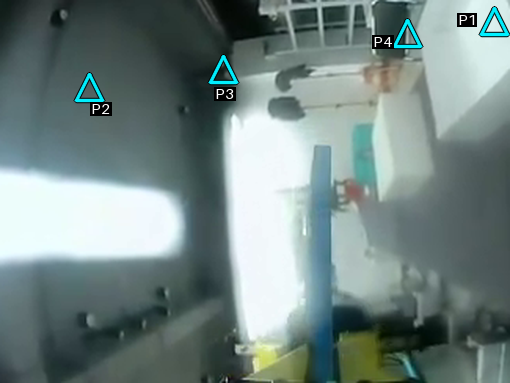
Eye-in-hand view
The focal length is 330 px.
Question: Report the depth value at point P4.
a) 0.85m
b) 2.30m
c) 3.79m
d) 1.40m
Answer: d

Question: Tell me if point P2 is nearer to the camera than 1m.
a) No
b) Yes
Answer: a

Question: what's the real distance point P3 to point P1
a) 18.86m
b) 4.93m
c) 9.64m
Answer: b

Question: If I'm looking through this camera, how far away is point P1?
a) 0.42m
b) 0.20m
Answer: a

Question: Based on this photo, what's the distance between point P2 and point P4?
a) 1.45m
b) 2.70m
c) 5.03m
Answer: b

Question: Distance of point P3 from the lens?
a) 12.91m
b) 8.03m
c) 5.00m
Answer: c

